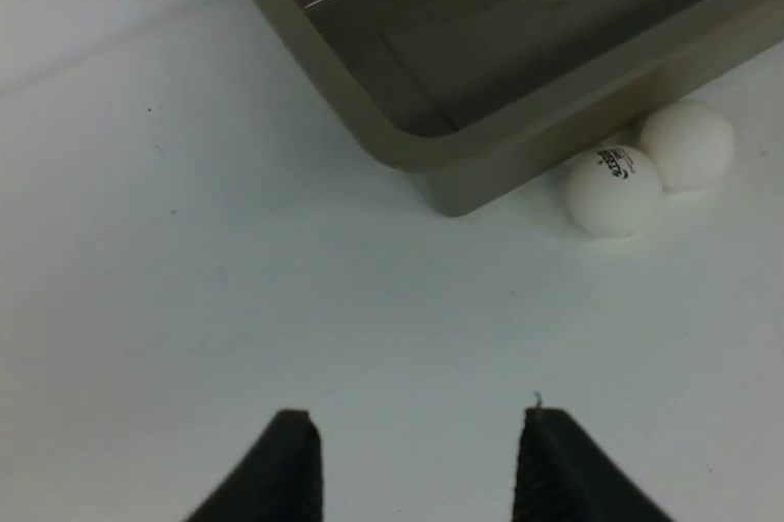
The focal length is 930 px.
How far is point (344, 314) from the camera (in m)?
0.409
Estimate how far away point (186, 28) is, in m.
0.520
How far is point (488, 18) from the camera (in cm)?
49.7
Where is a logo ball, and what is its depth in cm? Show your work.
Location: (612, 190)
Edges: (567, 207), (660, 176)
Span in pixels = √((660 - 567)² + (207 - 176)²) = 98 px
True span ≈ 4.0 cm
Depth = focal length × true span / span in pixels = 930 × 4.0 / 98 = 38.0 cm
